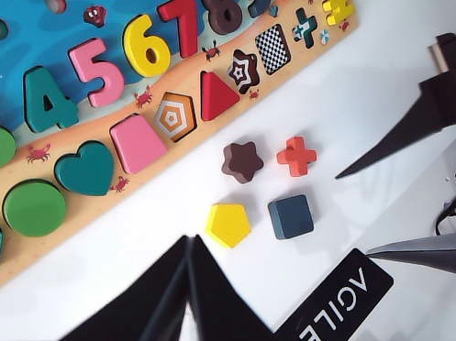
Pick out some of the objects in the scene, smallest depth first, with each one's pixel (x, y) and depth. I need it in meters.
green circle block: [36, 207]; 0.254 m
teal heart block: [89, 171]; 0.270 m
pink trapezoid block: [138, 146]; 0.285 m
yellow pentagon block: [228, 224]; 0.318 m
red triangle block: [216, 96]; 0.318 m
brown star block: [241, 162]; 0.332 m
brown star block: [242, 71]; 0.342 m
dark blue square block: [291, 217]; 0.343 m
red cross block: [295, 155]; 0.356 m

